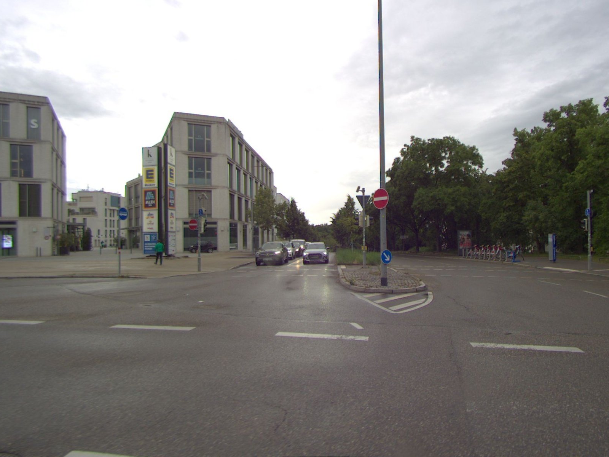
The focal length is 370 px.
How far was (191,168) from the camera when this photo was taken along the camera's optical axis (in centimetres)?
4753

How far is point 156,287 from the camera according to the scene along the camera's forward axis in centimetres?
1195

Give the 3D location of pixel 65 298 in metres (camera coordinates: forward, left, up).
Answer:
(9.96, 6.07, -1.71)

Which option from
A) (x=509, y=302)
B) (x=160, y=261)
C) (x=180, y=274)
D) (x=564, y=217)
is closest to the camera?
(x=509, y=302)

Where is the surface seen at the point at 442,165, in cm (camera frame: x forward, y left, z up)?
(4101, -1545, 676)

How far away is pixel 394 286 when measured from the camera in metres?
10.7

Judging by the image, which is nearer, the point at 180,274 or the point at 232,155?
the point at 180,274

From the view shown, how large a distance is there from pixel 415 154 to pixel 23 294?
40.6m

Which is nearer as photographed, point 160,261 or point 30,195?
point 160,261

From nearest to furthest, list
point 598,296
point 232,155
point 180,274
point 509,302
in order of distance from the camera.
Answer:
1. point 509,302
2. point 598,296
3. point 180,274
4. point 232,155

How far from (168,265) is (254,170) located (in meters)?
45.9

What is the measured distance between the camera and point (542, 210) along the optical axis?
1154 inches

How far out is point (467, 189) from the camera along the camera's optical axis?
40.3 metres

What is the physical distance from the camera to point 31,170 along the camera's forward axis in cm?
4160

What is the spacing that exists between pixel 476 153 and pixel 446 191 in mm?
6290

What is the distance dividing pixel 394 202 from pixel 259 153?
3266 cm

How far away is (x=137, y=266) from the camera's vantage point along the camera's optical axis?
21549 mm

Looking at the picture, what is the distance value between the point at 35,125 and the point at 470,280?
4710 cm

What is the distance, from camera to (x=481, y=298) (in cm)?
905

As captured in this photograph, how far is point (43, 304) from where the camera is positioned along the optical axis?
8.97 meters

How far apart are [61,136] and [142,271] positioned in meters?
46.6

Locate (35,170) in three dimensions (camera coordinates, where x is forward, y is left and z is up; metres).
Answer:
(41.71, 28.49, 5.87)
